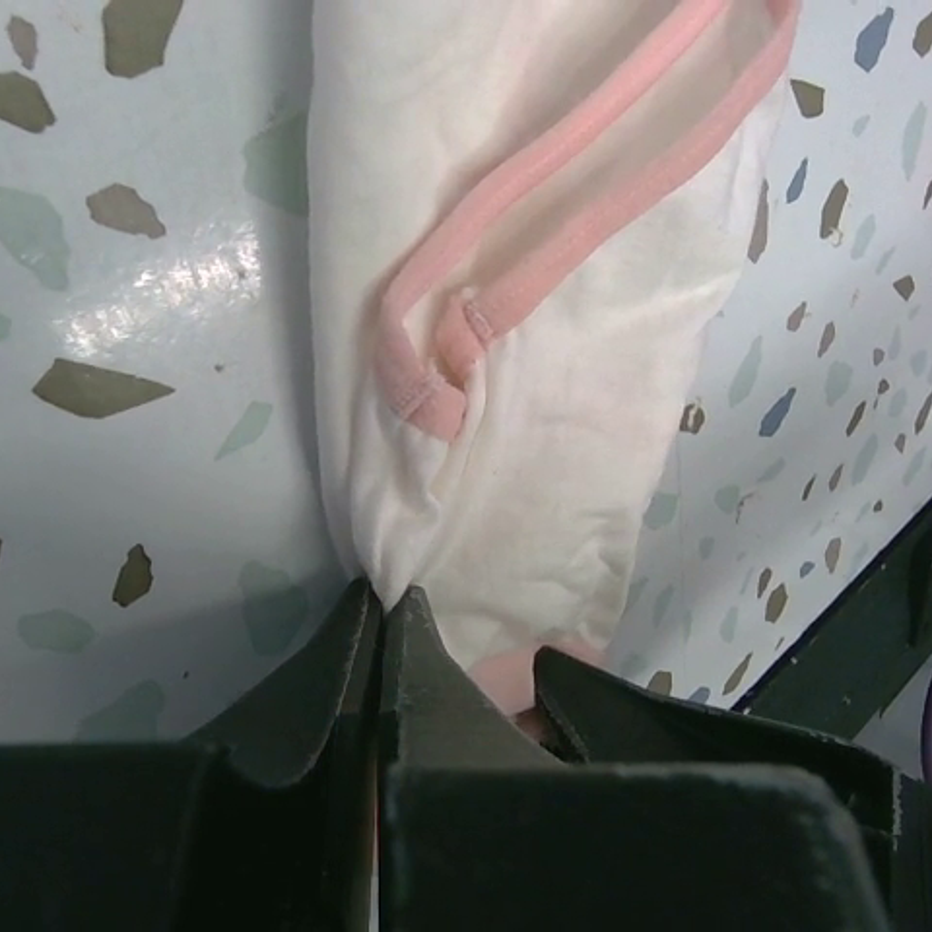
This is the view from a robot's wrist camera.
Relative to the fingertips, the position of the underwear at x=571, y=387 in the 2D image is higher.
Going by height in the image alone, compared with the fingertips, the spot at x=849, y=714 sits lower.
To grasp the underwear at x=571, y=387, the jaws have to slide right.
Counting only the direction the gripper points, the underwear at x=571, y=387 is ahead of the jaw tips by 32 mm.
